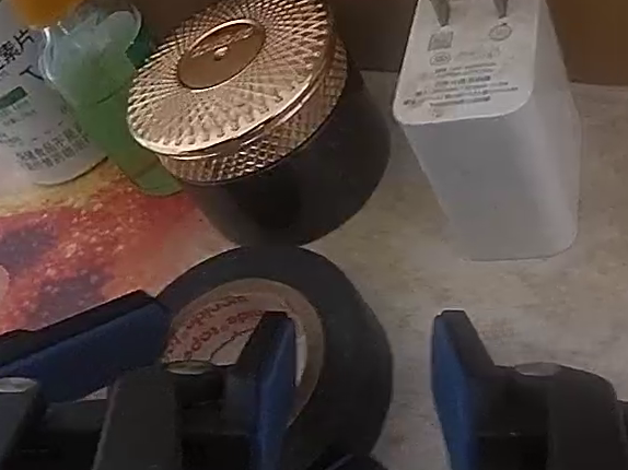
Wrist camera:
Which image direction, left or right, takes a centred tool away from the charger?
left
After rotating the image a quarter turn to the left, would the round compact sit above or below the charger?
below
